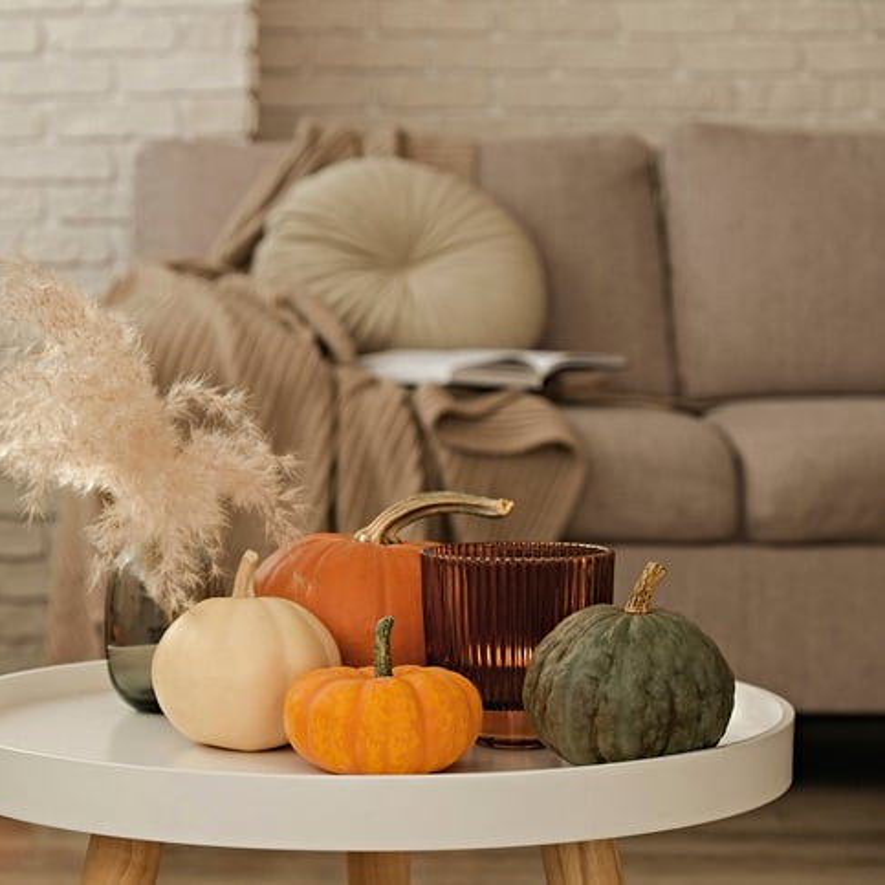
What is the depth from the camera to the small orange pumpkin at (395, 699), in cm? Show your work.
Edges: (283, 708), (483, 709)
Physical span parallel to the image plane ≈ 11.2 cm
Apparent span = sqrt((483 - 283)^2 + (709 - 708)^2) = 200 px
Focal length ≈ 3160 px
Depth = focal length * physical span / apparent span = 3160 * 11.2 / 200 = 177.0 cm
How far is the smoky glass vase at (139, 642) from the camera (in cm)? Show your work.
Edges: (139, 581), (128, 704)
Physical span parallel to the image plane ≈ 8.8 cm
Apparent span = sqrt((139 - 128)^2 + (704 - 581)^2) = 123 px
Depth = focal length * physical span / apparent span = 3160 * 8.8 / 123 = 226.1 cm
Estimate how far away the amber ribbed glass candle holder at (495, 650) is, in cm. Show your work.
Edges: (519, 541), (519, 746)
Physical span parallel to the image plane ≈ 12.9 cm
Apparent span = 746 - 541 = 205 px
Depth = focal length * physical span / apparent span = 3160 * 12.9 / 205 = 198.8 cm
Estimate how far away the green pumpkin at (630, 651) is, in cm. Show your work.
Edges: (544, 746), (709, 635)
Physical span parallel to the image plane ≈ 11.2 cm
Apparent span = sqrt((709 - 544)^2 + (746 - 635)^2) = 199 px
Depth = focal length * physical span / apparent span = 3160 * 11.2 / 199 = 177.8 cm
